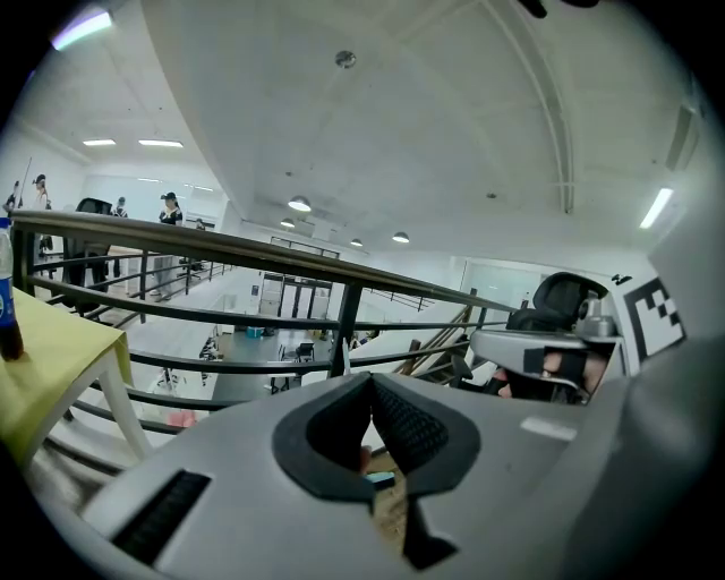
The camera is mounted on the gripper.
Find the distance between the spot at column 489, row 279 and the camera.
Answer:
That's 514.5 centimeters.
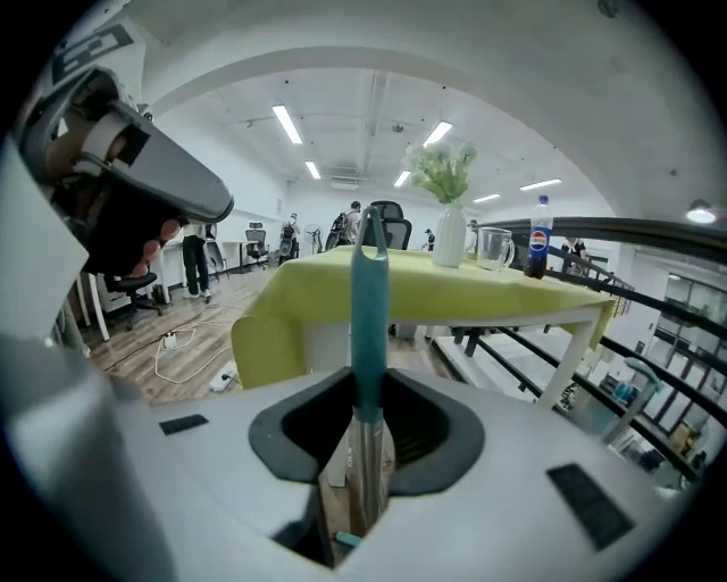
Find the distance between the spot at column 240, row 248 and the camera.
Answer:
That's 357.0 centimeters.
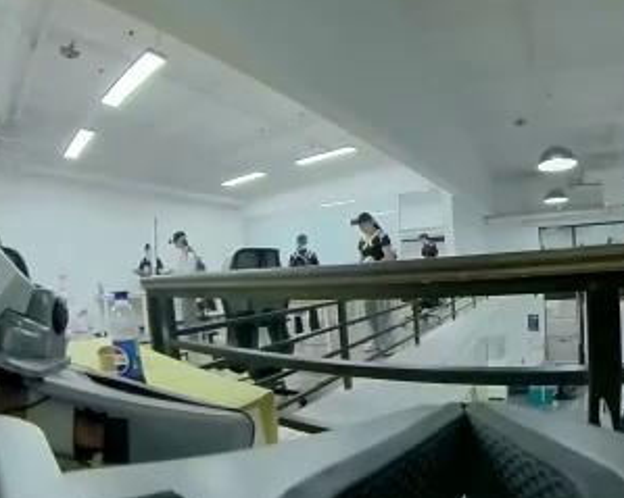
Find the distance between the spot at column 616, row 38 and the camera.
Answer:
That's 186.9 centimeters.
